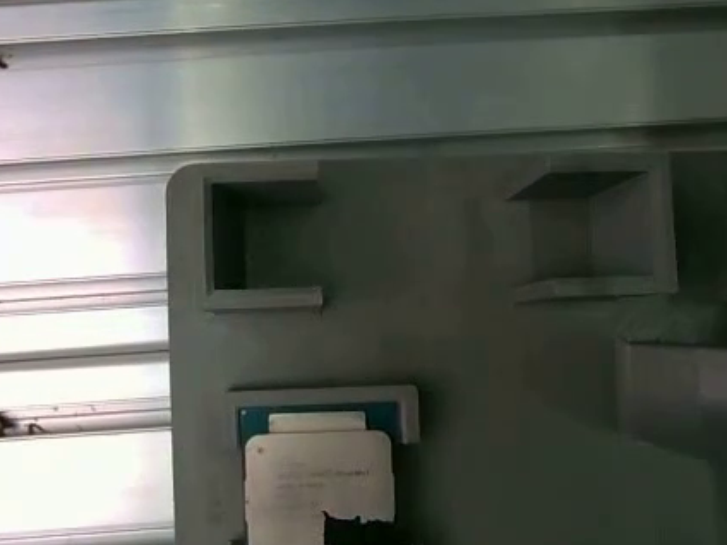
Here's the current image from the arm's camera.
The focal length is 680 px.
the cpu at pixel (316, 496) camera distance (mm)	194
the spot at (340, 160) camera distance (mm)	217
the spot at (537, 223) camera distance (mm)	219
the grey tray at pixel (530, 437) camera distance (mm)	216
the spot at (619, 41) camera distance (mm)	233
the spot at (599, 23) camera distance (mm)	234
